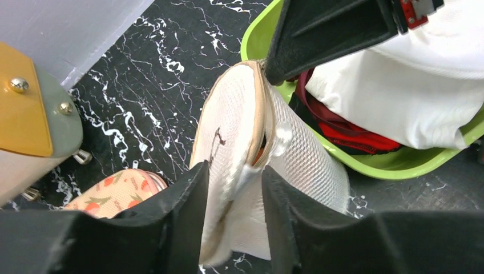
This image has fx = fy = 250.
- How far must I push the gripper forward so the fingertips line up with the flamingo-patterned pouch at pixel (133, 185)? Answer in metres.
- 0.103 meters.
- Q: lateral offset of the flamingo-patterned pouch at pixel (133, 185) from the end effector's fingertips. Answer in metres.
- Left by 0.156 meters.
